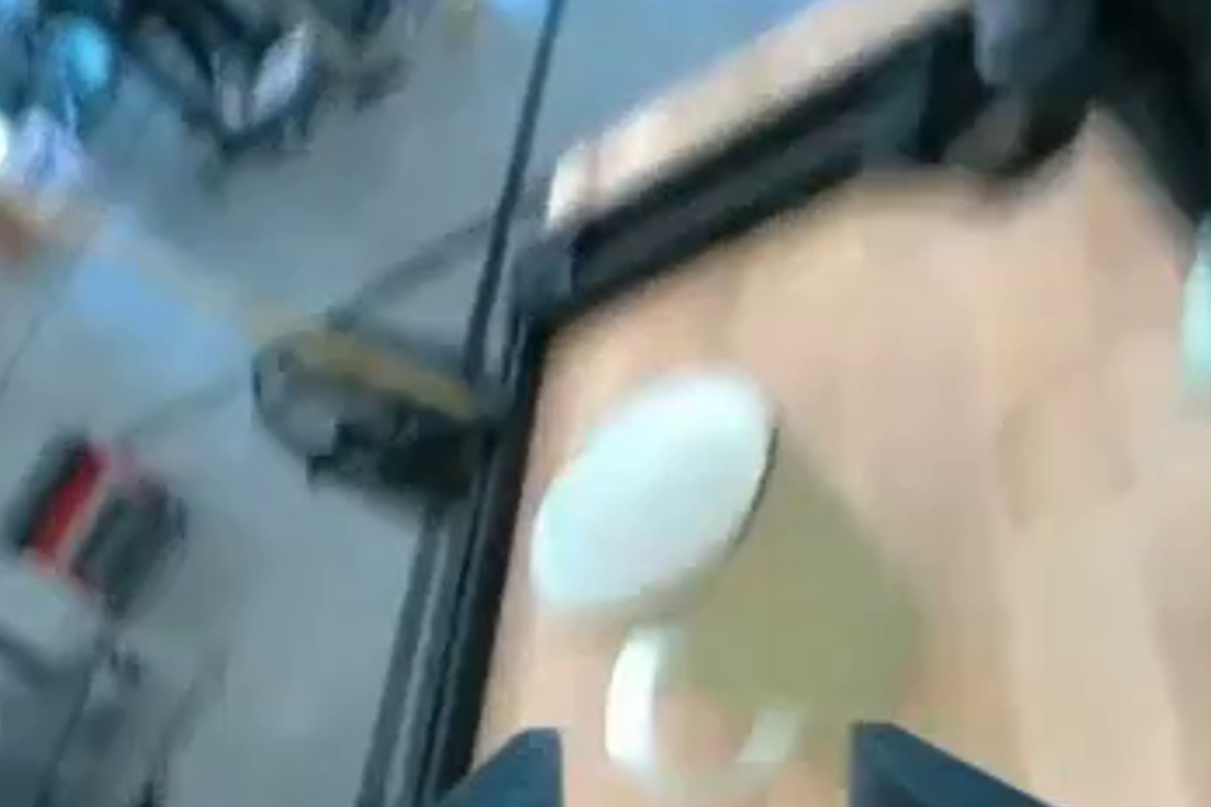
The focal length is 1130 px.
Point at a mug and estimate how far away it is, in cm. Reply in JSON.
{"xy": [704, 547], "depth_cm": 31.9}
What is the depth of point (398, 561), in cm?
231.2
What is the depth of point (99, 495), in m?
3.069
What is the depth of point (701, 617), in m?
0.329
